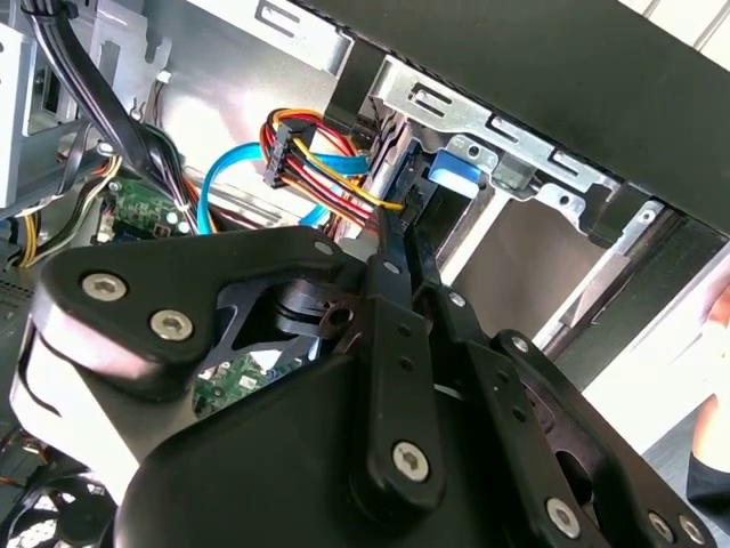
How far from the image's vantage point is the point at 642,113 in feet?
0.405

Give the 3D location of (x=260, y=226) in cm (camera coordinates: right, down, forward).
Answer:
(-7.5, -3.3, 33.0)

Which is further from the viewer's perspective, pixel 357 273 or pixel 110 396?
pixel 357 273

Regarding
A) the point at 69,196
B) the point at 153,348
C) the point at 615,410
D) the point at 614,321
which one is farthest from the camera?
the point at 615,410

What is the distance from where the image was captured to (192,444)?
6.1cm

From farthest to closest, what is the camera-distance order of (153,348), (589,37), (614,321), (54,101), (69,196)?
(69,196), (54,101), (614,321), (589,37), (153,348)

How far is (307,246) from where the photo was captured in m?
0.112

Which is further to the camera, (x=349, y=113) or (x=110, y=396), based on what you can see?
(x=349, y=113)

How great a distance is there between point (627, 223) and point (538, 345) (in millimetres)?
54

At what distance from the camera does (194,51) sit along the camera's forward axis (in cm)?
27.9

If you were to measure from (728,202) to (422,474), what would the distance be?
0.133 m

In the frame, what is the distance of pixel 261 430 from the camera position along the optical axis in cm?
6.7

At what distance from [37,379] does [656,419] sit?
1.593 feet

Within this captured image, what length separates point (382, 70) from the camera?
125 millimetres

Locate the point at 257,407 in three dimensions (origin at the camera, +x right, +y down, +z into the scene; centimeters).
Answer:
(-1.7, 2.1, 7.1)

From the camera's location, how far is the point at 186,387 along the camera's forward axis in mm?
72

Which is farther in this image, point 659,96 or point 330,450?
point 659,96

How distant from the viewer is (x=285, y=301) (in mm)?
109

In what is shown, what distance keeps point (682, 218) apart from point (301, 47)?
12.6 cm

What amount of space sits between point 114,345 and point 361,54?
0.320 ft

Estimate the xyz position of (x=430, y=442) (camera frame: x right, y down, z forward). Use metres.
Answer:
(0.010, 0.026, 0.069)

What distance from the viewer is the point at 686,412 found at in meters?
0.409
